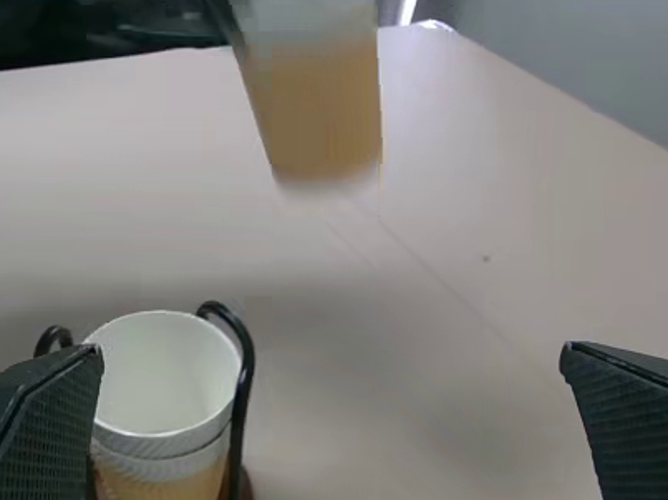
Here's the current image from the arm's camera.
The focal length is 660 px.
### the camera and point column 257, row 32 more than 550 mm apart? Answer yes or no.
No

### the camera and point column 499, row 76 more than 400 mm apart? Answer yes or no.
Yes

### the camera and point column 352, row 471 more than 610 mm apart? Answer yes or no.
No

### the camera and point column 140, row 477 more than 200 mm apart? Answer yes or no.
Yes

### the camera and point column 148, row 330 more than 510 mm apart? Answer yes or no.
No

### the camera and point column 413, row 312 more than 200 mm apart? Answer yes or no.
Yes

